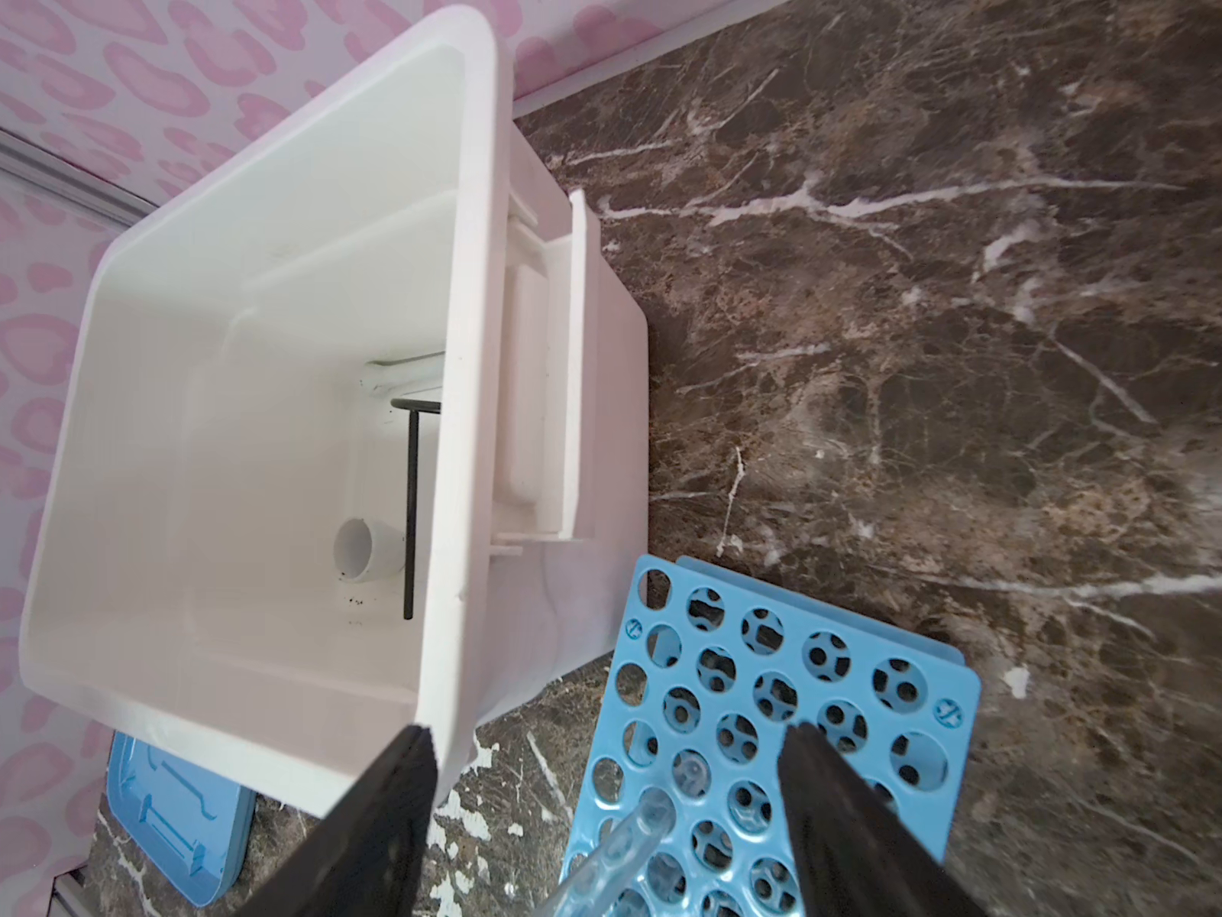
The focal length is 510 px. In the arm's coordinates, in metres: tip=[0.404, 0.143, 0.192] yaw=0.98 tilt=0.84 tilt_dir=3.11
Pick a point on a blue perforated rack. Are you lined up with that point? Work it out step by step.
Blue perforated rack: pixel (737, 657)
Going straight down, the gripper lands at: (757, 664)
Gap right in the image ≈ -0.008 m
Gap up in the image ≈ 0.002 m
Image right, in the arm's axes = (cos(yaw), sin(yaw)) = (cos(0.98), sin(0.98)) = (0.557, 0.830)
Image up, in the arm's axes = (-sin(yaw), cos(yaw)) = (-0.830, 0.557)
Move = gap right · image right + gap up · image up = -0.008 · (0.557, 0.830) + 0.002 · (-0.830, 0.557) = (-0.006, -0.006) m
New position = tip + move = (0.404, 0.143) + (-0.006, -0.006) = (0.398, 0.137) m
Distance to move = √((-0.006)² + (-0.006)²) = 0.008 m
Lined up (within 0.02 m)? 0.008 < 0.02, so yes
